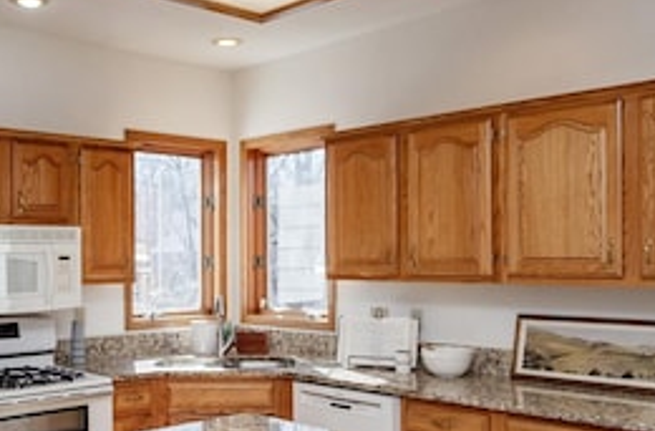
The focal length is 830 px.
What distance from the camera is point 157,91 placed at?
4.93m

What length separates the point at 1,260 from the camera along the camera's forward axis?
3710 millimetres

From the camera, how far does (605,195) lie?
3.42 m

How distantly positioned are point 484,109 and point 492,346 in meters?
1.10

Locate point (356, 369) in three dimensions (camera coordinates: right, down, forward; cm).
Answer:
(14, 79, 420)

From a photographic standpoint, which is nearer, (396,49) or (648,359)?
(648,359)

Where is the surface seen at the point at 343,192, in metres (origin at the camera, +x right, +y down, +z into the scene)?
(0.07, -0.11, 4.31)

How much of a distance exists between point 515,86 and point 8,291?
254 cm

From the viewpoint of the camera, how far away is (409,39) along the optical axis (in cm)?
446

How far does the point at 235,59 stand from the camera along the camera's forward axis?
5058mm

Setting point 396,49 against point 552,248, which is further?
point 396,49

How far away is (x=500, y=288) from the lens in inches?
158

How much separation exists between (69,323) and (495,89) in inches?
98.1

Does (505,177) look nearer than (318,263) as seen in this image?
Yes

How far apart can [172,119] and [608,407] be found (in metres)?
2.95

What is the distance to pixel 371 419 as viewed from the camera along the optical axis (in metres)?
3.68

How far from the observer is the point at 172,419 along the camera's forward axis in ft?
13.4

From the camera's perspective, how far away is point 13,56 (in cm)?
425

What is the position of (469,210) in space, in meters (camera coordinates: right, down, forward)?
(0.61, -0.01, 3.80)

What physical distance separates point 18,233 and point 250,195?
177 cm

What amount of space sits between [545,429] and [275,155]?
103 inches
